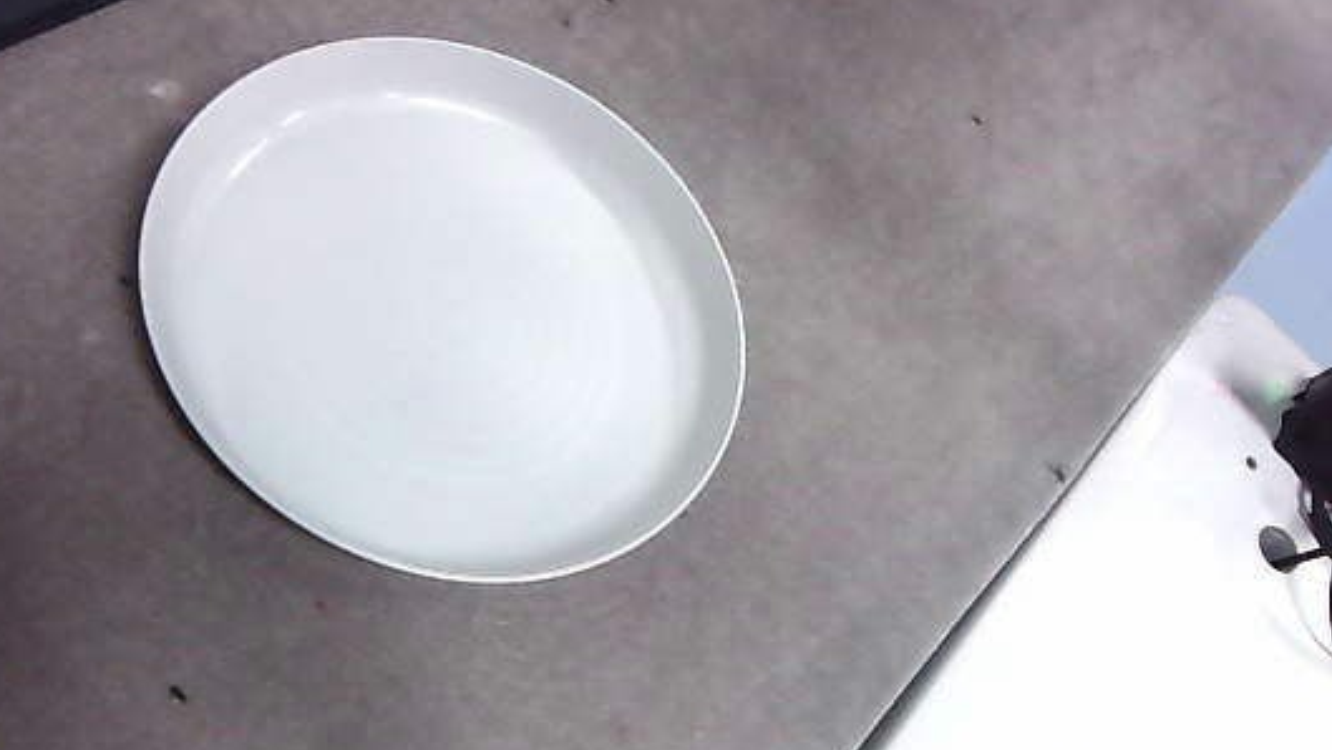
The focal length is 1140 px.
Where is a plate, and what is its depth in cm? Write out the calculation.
Position in the image: (444, 315)
Endpoints: (161, 169), (722, 449)
Span in the image = √((722 − 161)² + (449 − 169)²) = 627 px
Physical span ≈ 18.7 cm
Depth = focal length × physical span ÷ span in the image = 1140 × 18.7 ÷ 627 = 34.0 cm
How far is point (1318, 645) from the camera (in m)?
0.462
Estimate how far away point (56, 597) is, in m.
0.298
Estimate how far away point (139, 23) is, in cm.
36.3
